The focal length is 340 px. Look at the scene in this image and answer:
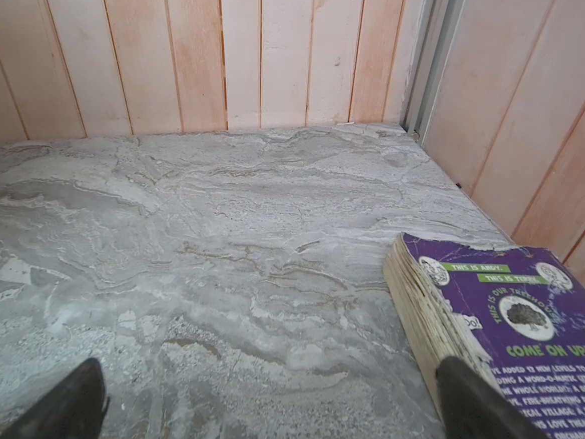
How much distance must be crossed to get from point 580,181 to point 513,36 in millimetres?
157

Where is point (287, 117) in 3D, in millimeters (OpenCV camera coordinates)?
(-10, -146, 494)

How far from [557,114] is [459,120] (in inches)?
5.02

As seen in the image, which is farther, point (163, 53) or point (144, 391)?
point (163, 53)

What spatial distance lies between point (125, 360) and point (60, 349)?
4.5 cm

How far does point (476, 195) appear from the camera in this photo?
440 mm

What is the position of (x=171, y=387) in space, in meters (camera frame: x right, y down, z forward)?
(-0.073, 0.092, 0.205)

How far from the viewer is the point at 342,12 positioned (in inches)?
16.75

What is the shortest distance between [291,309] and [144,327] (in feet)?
0.336

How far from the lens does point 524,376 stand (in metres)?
0.198

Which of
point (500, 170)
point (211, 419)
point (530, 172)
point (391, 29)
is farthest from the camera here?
point (391, 29)

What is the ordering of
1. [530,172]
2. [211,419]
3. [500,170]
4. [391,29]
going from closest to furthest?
[211,419] → [530,172] → [500,170] → [391,29]

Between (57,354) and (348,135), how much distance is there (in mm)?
374

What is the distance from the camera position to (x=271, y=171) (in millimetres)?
377

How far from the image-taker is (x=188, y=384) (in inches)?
8.14

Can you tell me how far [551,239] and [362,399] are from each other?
0.268 m

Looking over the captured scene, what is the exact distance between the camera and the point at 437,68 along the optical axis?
1.499ft

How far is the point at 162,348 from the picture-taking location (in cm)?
22.1

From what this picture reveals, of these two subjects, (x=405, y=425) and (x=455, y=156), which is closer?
(x=405, y=425)

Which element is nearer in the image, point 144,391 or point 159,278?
point 144,391

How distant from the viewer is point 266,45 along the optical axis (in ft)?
1.415

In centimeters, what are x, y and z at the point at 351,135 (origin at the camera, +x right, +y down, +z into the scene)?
(7.7, -10.8, 45.2)

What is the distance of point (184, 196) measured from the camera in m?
0.335
